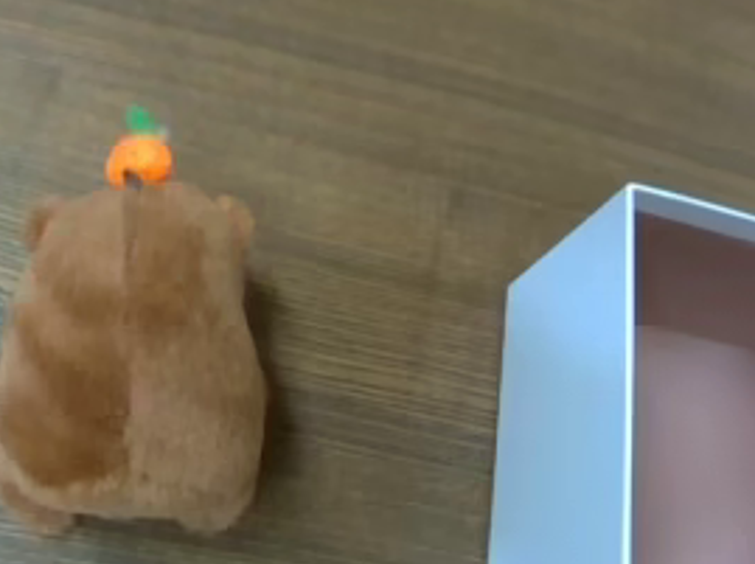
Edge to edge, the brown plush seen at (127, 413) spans 69 mm.
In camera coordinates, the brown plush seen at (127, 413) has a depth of 234 mm.
